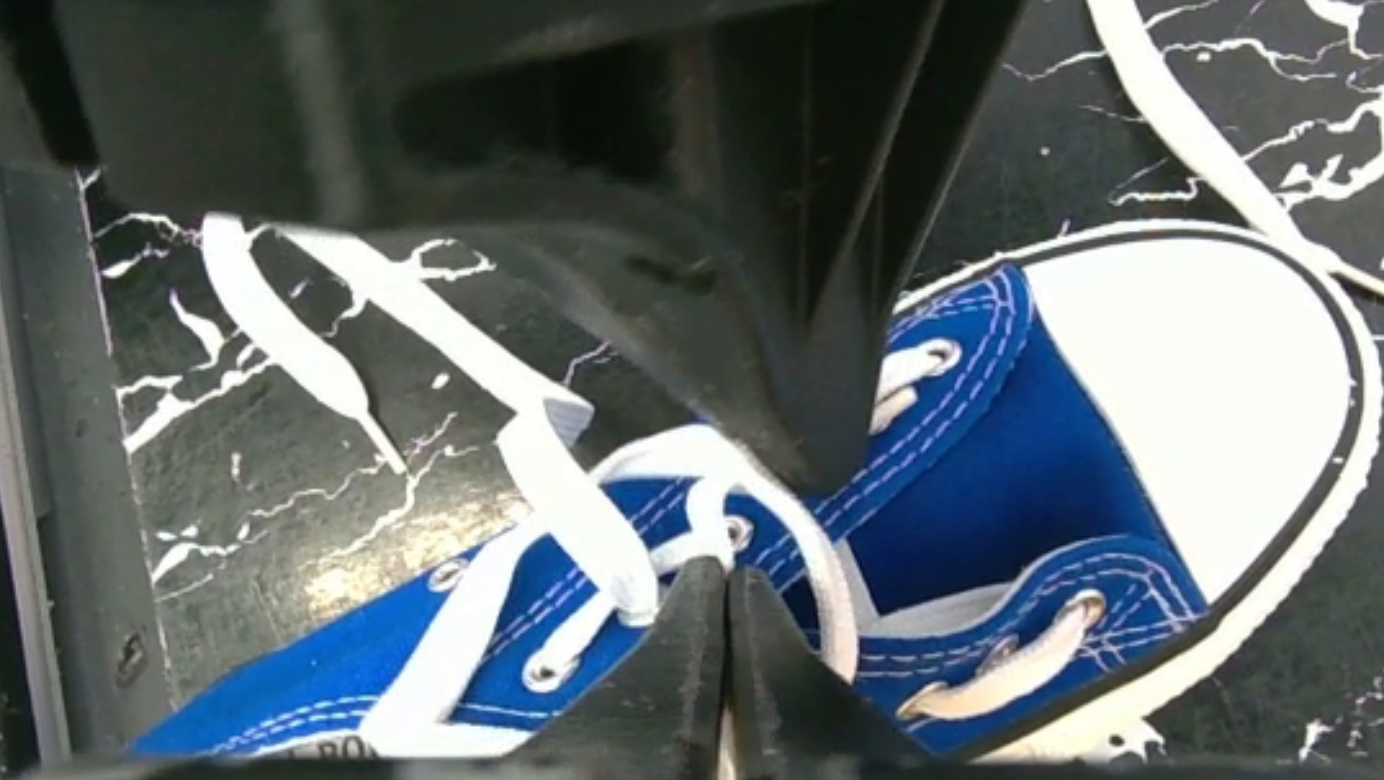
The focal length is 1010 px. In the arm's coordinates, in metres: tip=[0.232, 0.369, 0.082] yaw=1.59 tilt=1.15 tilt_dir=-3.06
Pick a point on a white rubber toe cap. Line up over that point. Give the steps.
White rubber toe cap: at (1210, 351)
Going straight down, the gripper lands at: (726, 590)
Gap right in the image: about 0.081 m
Gap up in the image: about 0.043 m
Image right, in the arm's axes = (cos(yaw), sin(yaw)) = (cos(1.59), sin(1.59)) = (-0.019, 1.000)
Image up, in the arm's axes = (-sin(yaw), cos(yaw)) = (-1.000, -0.019)
Move = gap right * image right + gap up * image up = 0.081 * (-0.019, 1.000) + 0.043 * (-1.000, -0.019) = (-0.045, 0.080) m
New position = tip + move = (0.232, 0.369) + (-0.045, 0.080) = (0.187, 0.449) m
Length of the move = sqrt((-0.045)^2 + 0.080^2) = 0.092 m
Lined up to begin with (within 0.02 m)? 0.092 >= 0.02, so no
